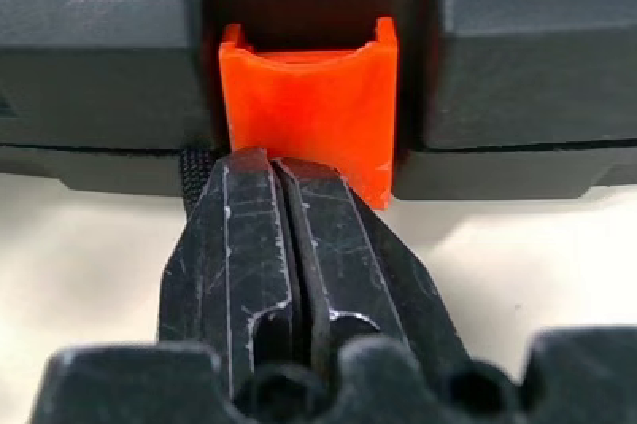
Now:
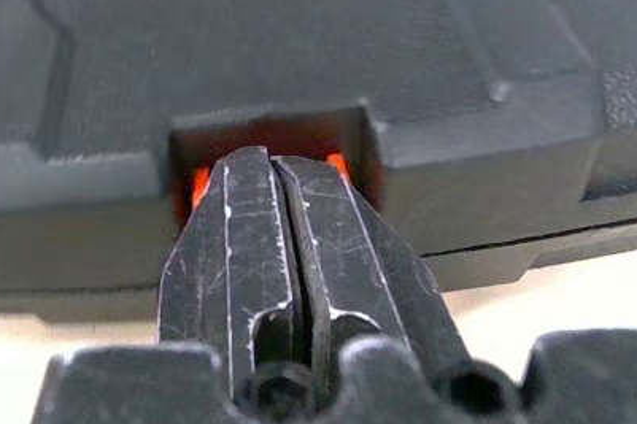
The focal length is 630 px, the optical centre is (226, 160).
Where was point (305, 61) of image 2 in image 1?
out of view
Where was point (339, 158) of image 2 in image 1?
[389, 24]
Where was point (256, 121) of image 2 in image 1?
out of view
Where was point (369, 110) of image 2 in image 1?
out of view
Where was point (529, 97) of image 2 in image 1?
out of view
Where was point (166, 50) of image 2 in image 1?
out of view
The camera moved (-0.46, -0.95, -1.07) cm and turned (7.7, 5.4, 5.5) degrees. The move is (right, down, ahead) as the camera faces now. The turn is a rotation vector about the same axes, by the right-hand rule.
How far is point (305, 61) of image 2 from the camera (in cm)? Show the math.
Same point in image 1: out of view, so can't triangulate
Estimated depth ≈ 11.5 cm
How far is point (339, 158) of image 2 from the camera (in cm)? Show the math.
Same point in image 1: (389, 24)
Lens distortion: small
With the camera's turn undone = (389, 24) rotated by (-7.7, -5.4, -5.5) degrees = (315, 101)
Disparity in y = 101 − 158 = -57 px
Pixels from centre = 101 − 160 = -59 px
Depth = (focal length × move down − pixels from centre × move ahead) ÷ disparity = (630 × (-0.95) − (-59) × (-1.07)) ÷ (-57) = (-598.5 − 63.13) ÷ (-57) = -661.63 ÷ (-57) = 11.6 cm
